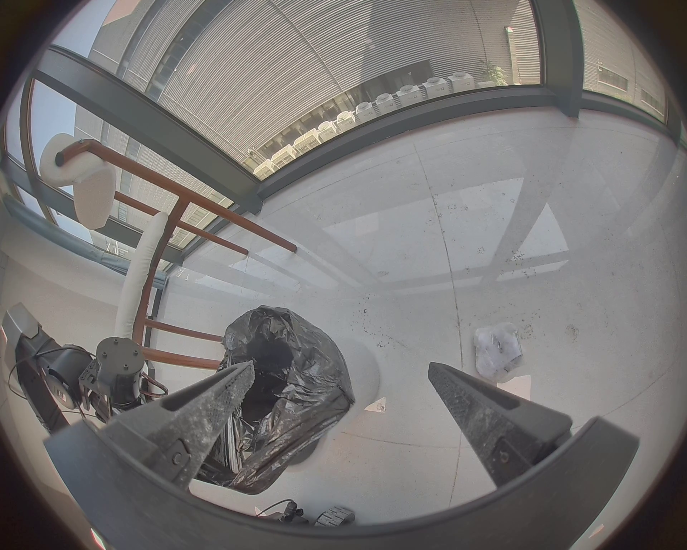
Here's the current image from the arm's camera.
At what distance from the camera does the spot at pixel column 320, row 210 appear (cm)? About 65.7 cm.
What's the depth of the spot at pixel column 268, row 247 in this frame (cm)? About 75.7 cm.
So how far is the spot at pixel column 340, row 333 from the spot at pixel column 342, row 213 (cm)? About 37.7 cm.
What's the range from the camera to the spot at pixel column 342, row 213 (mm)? About 596 mm.
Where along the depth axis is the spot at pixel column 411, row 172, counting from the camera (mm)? About 507 mm.
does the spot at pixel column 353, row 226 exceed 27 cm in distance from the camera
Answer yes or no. Yes.
